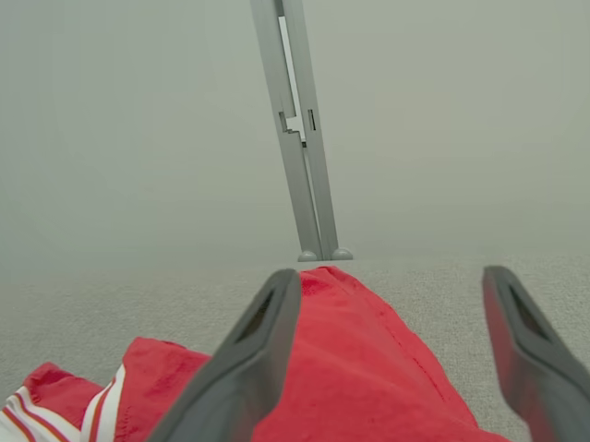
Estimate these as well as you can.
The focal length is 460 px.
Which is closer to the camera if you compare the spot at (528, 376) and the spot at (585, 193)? The spot at (528, 376)
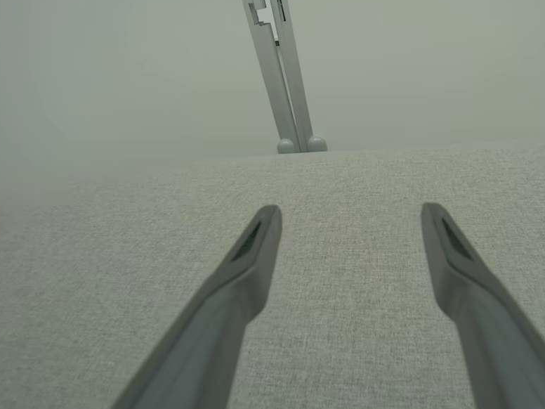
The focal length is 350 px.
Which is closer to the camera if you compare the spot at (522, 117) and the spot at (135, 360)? The spot at (135, 360)
